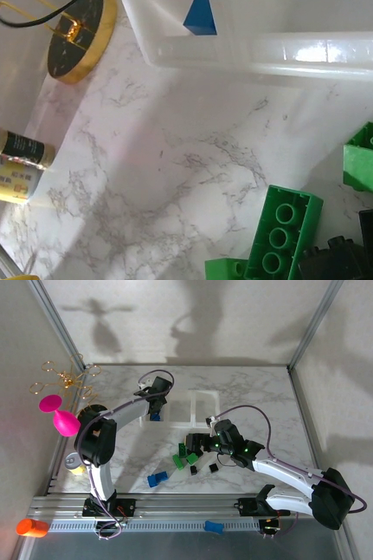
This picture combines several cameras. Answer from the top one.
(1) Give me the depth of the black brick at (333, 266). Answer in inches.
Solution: 6.7
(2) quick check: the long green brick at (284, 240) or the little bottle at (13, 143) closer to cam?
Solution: long green brick
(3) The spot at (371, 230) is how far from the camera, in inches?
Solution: 6.8
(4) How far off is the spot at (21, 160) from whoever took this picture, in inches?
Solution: 18.9
